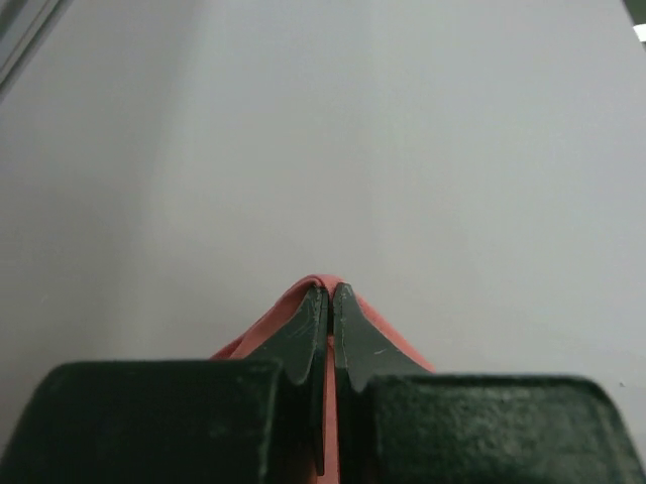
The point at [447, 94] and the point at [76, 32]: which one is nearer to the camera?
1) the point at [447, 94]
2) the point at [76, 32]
2) the point at [76, 32]
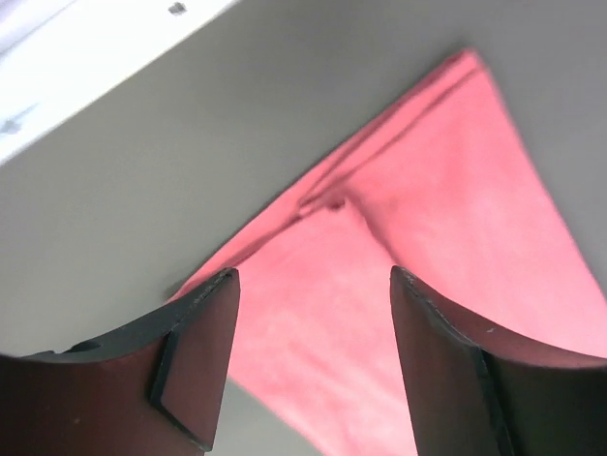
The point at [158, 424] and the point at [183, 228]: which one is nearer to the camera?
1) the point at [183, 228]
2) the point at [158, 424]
2) the point at [158, 424]
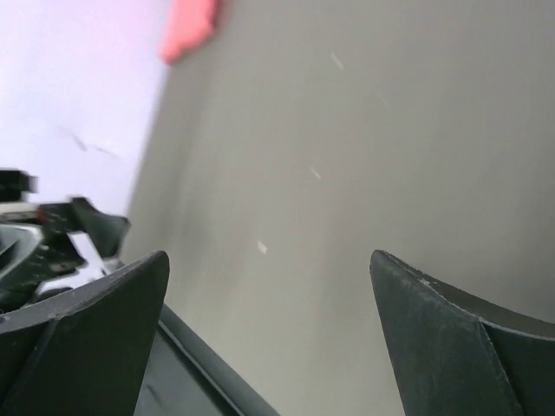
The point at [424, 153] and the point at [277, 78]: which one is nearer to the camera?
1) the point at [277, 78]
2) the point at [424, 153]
2) the point at [424, 153]
